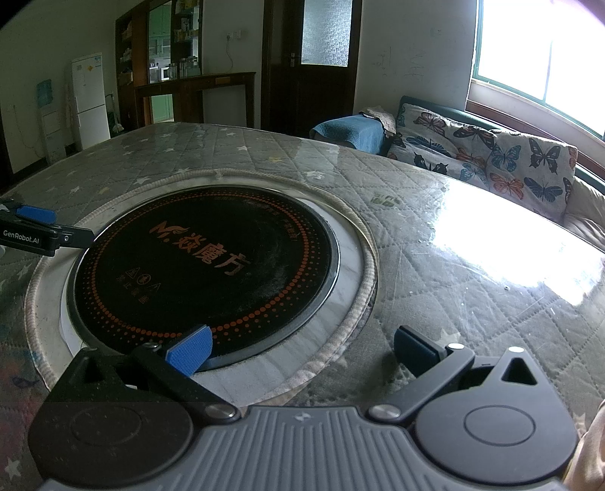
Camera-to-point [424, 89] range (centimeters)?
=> 144.0 cm
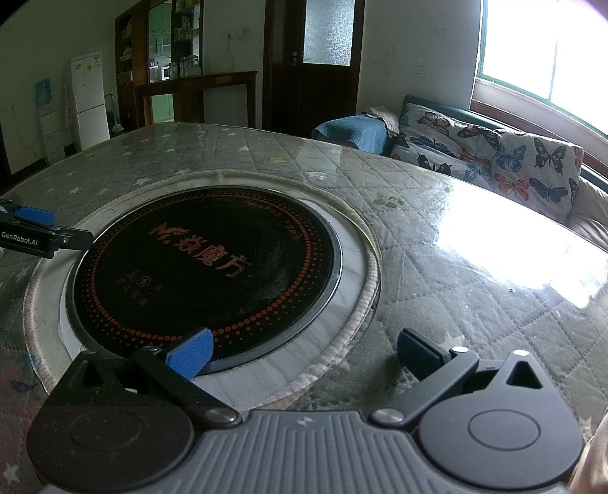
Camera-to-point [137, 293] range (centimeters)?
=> 17.2 cm
